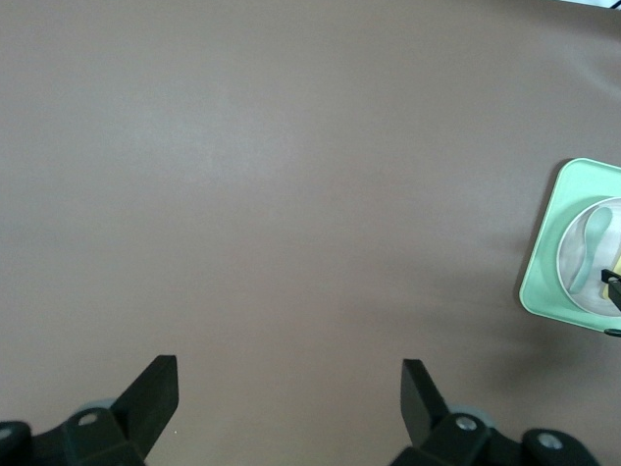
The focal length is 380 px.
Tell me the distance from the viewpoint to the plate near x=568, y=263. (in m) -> about 0.612 m
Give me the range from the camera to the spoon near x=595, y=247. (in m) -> about 0.603 m
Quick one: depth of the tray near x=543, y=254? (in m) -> about 0.622 m
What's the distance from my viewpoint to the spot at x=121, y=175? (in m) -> about 0.636 m
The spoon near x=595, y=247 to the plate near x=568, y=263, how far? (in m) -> about 0.046 m
